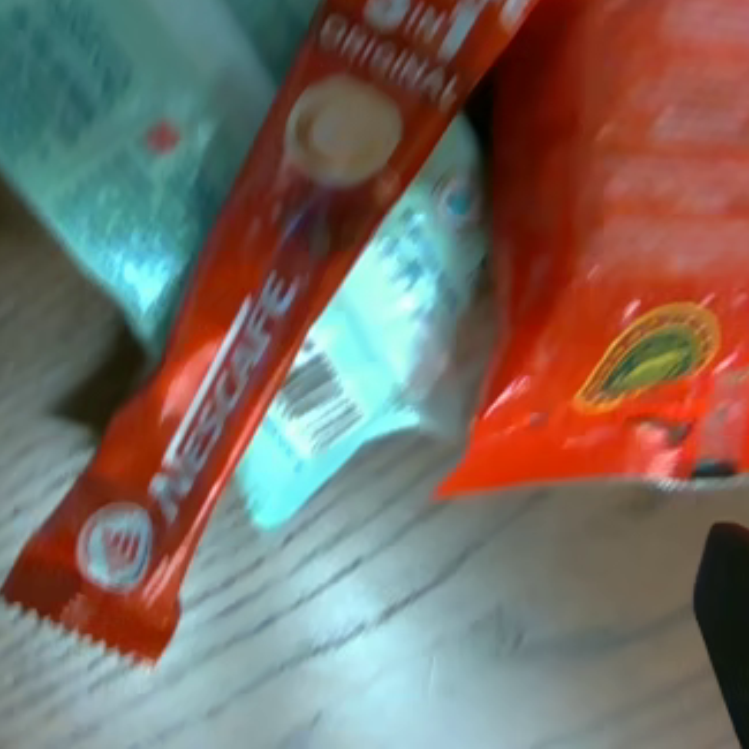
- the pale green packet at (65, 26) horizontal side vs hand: left
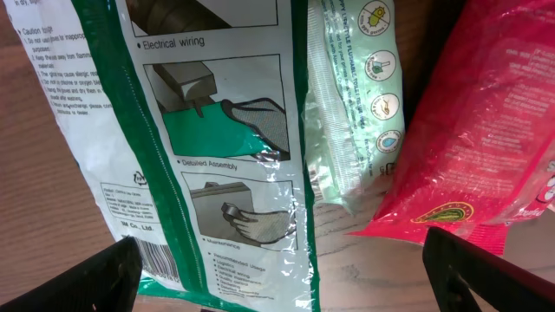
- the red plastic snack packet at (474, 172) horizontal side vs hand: right
